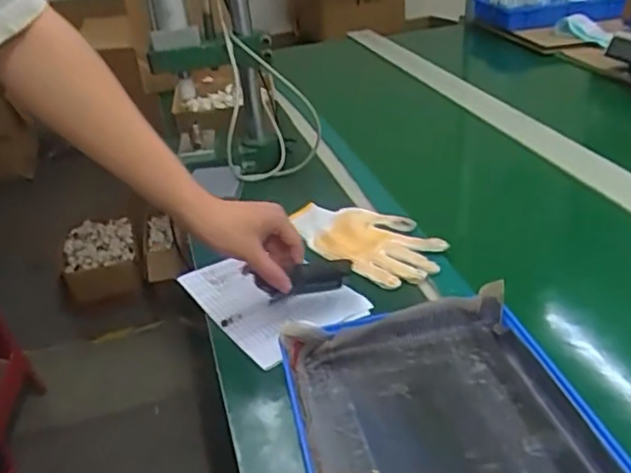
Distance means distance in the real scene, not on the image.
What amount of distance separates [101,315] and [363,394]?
1.622 metres

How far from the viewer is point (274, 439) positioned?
549mm

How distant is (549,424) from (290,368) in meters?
0.234

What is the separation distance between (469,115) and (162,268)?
1.128 metres

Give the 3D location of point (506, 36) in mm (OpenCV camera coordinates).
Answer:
(557, -586, 1762)

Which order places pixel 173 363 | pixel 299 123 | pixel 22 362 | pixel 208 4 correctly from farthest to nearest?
pixel 173 363
pixel 22 362
pixel 299 123
pixel 208 4

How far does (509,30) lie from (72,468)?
175.3 cm

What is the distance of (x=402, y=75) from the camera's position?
152.4 centimetres

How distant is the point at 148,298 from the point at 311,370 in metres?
1.455

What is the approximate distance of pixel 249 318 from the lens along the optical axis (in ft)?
2.263

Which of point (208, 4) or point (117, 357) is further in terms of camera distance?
point (117, 357)

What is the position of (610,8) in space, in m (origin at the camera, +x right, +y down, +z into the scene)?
(0.805, -0.623, 1.650)

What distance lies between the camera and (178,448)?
165.4 centimetres

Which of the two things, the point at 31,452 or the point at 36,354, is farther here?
the point at 36,354

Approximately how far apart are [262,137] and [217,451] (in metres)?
0.971

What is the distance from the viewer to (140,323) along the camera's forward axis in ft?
6.382

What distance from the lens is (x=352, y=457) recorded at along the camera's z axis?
50.9 cm

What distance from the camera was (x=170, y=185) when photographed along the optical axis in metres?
0.606

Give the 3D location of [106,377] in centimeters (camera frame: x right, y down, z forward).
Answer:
(-65.4, 44.0, 187.8)

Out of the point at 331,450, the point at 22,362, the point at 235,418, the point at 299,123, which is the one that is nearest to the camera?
the point at 331,450

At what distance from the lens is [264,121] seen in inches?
41.93

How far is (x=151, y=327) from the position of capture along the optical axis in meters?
1.915

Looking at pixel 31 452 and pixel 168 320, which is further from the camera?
pixel 168 320
